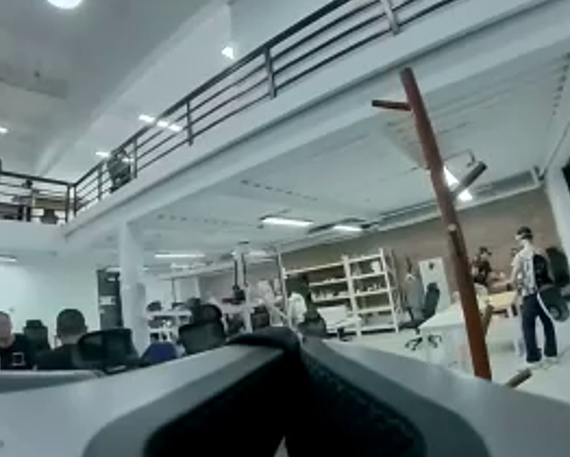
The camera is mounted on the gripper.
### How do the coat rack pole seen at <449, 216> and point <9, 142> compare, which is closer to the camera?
coat rack pole seen at <449, 216>

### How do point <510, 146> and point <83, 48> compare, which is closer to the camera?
point <510, 146>

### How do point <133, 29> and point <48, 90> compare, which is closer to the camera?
point <133, 29>

